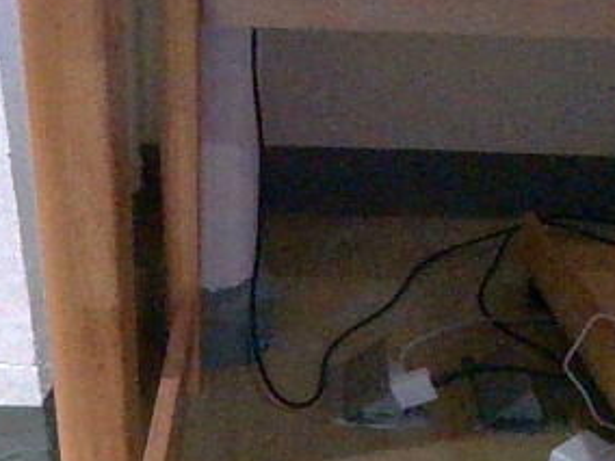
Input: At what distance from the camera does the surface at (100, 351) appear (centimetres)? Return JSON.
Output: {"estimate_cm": 41.0}
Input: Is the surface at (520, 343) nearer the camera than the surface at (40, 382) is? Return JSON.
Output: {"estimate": false}
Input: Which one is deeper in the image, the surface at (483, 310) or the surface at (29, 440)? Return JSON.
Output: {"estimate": "surface at (483, 310)"}
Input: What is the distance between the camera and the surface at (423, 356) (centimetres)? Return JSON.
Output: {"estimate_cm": 106.6}
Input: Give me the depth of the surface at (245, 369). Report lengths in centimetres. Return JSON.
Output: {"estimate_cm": 102.5}
